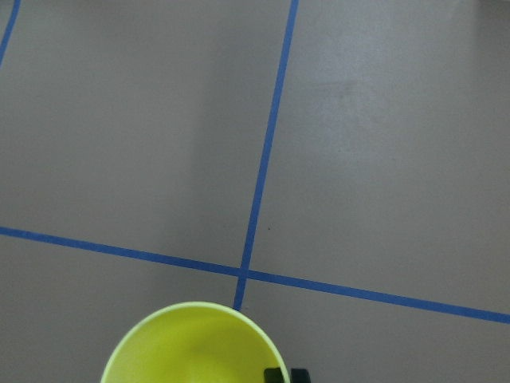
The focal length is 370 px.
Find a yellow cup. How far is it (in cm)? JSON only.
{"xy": [190, 342], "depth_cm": 20.5}
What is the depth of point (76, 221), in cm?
46.3
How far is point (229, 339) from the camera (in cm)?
20.3
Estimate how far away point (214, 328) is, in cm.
20.0
